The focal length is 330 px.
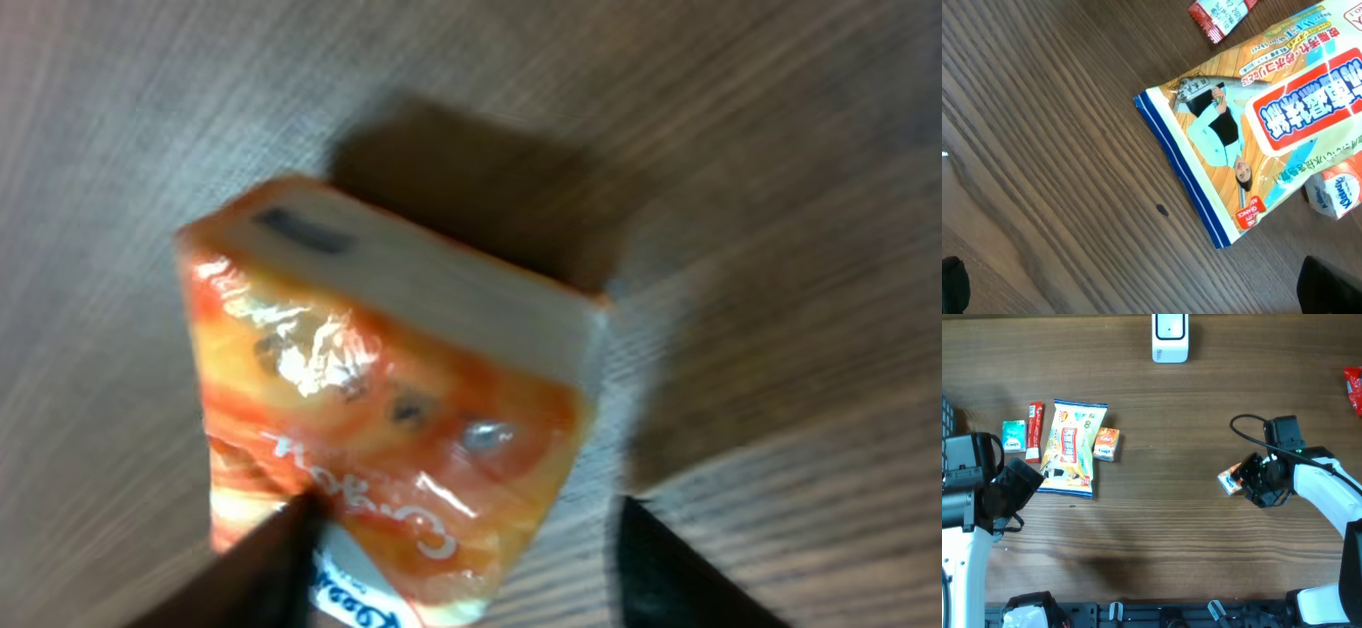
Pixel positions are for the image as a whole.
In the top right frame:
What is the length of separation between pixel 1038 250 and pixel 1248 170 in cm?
17.2

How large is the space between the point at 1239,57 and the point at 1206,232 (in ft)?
0.473

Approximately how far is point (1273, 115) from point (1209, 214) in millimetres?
89

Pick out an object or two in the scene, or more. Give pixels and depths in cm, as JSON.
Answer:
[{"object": "red box", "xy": [1225, 5], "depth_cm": 24.3}, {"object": "snack bag", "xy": [1297, 107], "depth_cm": 25.0}]

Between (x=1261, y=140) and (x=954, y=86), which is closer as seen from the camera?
(x=954, y=86)

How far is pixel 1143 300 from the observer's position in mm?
285

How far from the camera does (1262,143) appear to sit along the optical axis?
0.257m

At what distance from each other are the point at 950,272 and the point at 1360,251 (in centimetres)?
36.3

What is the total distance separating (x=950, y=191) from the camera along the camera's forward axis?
229 millimetres

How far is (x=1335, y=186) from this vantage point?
27.1 centimetres

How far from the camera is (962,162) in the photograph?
0.228 m

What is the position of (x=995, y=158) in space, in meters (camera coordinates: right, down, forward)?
(-0.113, 0.001, 0.233)

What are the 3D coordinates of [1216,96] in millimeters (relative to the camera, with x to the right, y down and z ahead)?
(46, -44, 240)

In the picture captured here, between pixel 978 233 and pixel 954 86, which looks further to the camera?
pixel 978 233

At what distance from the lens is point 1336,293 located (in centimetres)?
8.0

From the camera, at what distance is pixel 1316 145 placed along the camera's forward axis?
0.812ft

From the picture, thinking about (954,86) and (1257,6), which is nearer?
(954,86)

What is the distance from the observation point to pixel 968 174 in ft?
0.755
